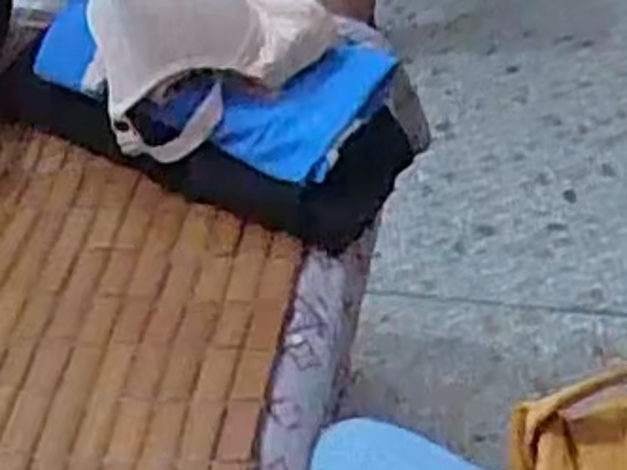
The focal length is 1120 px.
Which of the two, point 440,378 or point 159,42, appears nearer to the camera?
point 159,42

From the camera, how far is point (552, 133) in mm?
1535

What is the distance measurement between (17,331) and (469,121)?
95.9cm

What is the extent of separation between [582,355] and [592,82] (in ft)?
1.667

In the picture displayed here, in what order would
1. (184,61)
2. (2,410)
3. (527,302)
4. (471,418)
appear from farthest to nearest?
(527,302) > (471,418) > (184,61) > (2,410)

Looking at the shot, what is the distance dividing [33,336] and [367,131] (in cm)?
26.9

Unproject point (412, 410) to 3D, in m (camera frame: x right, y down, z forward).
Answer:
(0.103, 0.184, 1.189)

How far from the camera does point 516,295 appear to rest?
1.335m

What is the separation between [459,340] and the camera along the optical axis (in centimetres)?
127.5

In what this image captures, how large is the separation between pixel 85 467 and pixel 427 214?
34.02 inches

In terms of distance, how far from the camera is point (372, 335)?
50.72 inches

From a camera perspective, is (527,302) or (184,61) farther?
(527,302)

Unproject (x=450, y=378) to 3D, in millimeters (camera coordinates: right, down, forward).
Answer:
(147, 155, 1231)

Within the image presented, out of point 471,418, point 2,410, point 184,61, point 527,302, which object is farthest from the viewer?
point 527,302

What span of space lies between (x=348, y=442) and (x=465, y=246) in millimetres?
782

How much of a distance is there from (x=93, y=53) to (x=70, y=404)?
25.6cm

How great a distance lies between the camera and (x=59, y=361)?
681 millimetres

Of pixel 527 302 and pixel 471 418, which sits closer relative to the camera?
pixel 471 418

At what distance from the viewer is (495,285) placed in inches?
52.92

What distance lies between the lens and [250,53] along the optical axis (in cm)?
77.7

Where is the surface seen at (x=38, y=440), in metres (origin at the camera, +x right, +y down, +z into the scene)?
(-0.158, 0.118, 0.635)

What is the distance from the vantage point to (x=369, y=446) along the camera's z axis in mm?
638

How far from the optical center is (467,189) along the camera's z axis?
4.803ft
